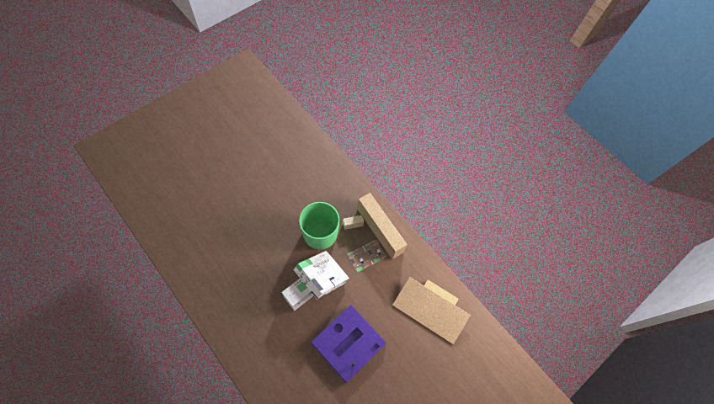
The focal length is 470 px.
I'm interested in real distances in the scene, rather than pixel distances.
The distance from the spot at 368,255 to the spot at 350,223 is 9cm.
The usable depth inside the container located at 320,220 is 9cm.
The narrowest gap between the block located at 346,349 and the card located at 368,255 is 9cm.
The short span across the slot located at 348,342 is 2cm.
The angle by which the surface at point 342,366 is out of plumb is 90°.
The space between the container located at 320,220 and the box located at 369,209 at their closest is 7cm.
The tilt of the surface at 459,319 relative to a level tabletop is 16°.
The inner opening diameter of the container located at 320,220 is 9cm.
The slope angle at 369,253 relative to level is 0°.
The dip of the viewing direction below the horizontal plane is 66°.
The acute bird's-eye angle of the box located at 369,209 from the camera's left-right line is 57°.
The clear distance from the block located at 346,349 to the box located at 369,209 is 16cm.
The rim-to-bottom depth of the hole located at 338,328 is 1cm.
